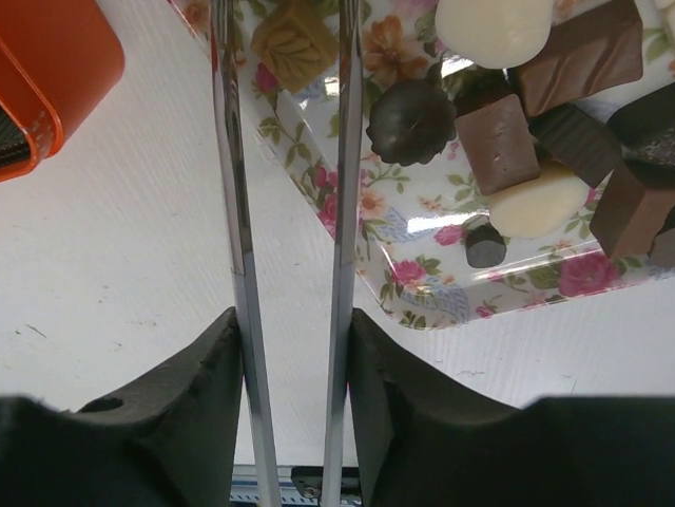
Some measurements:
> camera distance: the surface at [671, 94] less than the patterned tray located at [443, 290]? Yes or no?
Yes
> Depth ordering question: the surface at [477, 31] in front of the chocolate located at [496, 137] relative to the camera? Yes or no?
Yes
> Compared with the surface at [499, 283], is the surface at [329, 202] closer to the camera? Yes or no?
Yes
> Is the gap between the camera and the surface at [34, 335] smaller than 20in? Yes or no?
Yes
